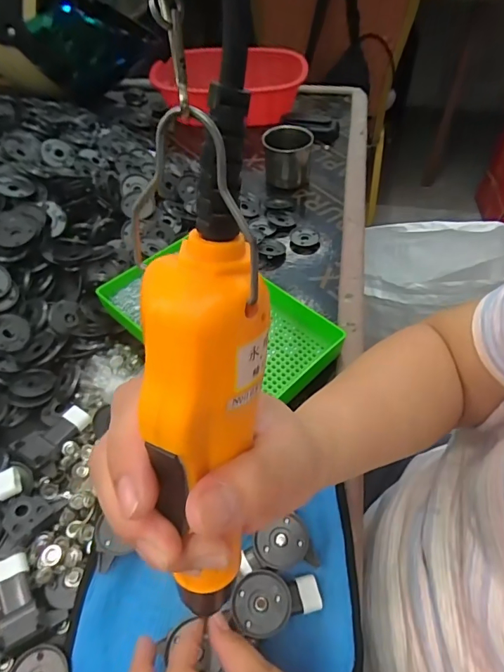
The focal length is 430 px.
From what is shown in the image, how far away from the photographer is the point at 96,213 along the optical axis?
0.550 meters

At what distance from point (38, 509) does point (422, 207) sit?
2.258 metres

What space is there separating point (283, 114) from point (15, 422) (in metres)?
0.705

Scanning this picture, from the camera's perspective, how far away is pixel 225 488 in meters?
0.130

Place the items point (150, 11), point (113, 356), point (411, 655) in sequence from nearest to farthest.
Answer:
point (411, 655) → point (113, 356) → point (150, 11)

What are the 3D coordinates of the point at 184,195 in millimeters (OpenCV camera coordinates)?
(-96, -202, 646)

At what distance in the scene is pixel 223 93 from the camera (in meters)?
0.095

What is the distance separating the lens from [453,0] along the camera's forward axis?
59.63 inches

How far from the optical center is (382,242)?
871mm

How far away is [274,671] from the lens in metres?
0.230

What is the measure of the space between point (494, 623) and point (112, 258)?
503 millimetres

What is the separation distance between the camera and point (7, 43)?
2.605ft

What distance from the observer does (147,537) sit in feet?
0.465

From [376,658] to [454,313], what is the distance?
27.7 cm

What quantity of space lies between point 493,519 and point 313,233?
0.449 meters

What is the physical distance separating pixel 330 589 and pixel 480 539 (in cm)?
12.0

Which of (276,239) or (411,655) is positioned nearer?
(411,655)

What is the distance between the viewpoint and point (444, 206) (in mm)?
2217

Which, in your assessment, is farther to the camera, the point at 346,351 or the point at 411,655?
the point at 346,351

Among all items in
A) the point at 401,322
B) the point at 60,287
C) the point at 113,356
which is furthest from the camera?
the point at 401,322

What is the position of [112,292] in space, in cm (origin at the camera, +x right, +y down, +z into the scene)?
(-15.8, -4.8, 50.4)

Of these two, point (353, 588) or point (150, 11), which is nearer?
point (353, 588)

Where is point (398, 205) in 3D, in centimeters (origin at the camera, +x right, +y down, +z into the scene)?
(73.5, -64.5, 215.7)
